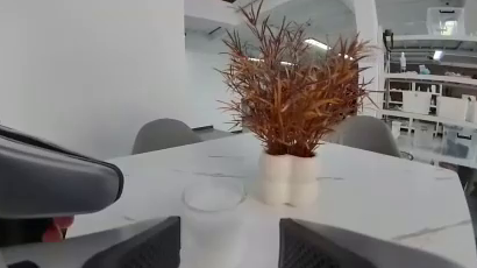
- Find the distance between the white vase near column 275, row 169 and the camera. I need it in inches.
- Approximately 9.1 inches.
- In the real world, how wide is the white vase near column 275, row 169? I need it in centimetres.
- 4.2 centimetres, roughly.
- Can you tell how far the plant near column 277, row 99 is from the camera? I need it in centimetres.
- About 19.4 centimetres from the camera.
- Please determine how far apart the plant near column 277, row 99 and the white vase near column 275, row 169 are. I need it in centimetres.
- approx 9.5 centimetres
